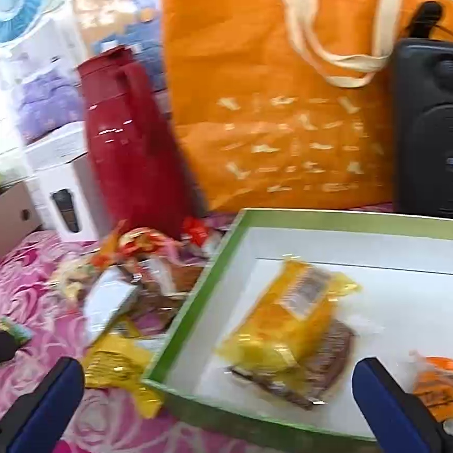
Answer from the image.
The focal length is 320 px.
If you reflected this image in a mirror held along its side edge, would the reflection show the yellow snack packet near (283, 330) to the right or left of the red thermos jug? left
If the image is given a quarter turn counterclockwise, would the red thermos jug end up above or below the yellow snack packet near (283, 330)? below
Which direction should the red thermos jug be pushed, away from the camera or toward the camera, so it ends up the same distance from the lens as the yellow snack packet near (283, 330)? toward the camera
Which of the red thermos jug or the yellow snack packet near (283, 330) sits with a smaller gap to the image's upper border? the red thermos jug
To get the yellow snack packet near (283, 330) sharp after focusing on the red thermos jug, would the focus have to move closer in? yes
